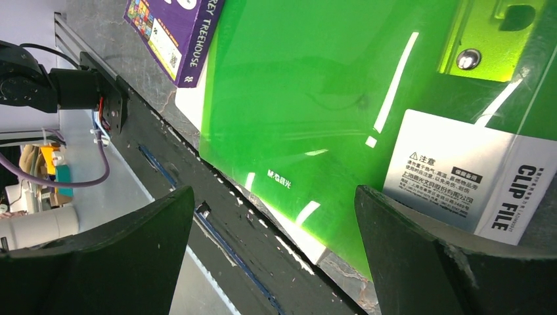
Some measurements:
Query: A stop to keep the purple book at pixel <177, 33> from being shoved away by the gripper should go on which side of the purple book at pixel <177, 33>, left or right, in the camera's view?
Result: left
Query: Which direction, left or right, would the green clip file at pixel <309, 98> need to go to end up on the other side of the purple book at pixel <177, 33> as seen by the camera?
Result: left
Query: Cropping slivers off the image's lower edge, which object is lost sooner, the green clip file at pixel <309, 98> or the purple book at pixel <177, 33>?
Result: the green clip file
